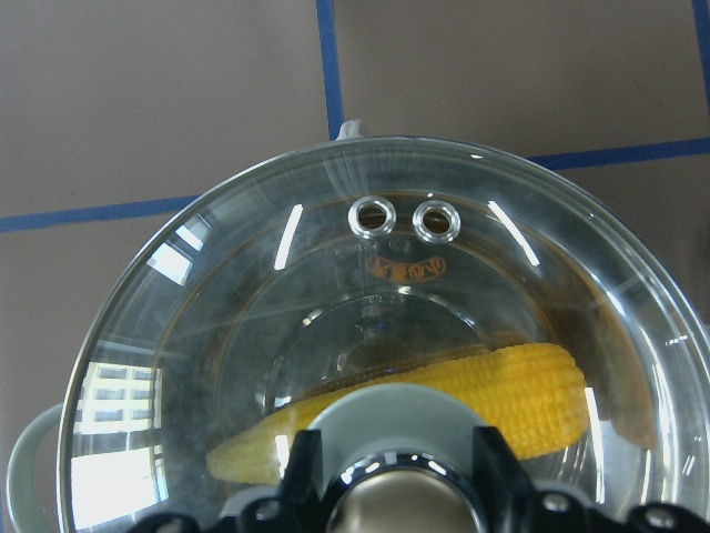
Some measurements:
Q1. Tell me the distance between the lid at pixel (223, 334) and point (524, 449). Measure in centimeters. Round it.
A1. Somewhere around 15 cm.

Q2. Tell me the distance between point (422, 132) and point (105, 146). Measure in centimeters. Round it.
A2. Somewhere around 20 cm.

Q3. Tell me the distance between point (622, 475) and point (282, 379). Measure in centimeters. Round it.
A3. Somewhere around 17 cm.

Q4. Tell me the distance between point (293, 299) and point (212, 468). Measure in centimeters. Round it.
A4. Somewhere around 9 cm.

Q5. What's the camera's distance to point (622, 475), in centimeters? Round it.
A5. 21 cm, roughly.

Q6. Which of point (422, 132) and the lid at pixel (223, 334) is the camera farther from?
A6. The farther one is point (422, 132).

